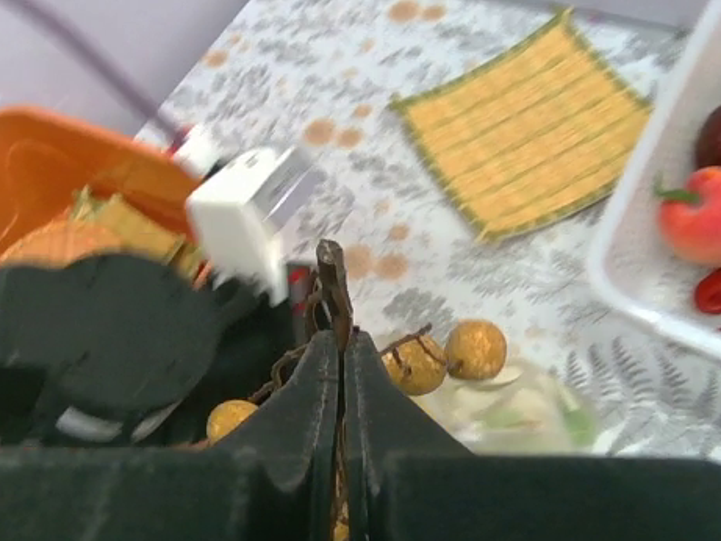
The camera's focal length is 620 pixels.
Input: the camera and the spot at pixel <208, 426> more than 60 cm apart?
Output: No.
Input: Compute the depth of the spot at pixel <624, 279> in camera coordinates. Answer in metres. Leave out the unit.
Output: 0.481
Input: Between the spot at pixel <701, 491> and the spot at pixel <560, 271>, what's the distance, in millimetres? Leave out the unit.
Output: 543
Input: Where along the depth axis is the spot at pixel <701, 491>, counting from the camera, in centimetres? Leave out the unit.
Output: 3.3
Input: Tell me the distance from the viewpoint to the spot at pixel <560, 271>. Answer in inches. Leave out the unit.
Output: 21.7
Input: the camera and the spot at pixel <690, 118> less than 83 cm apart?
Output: Yes.
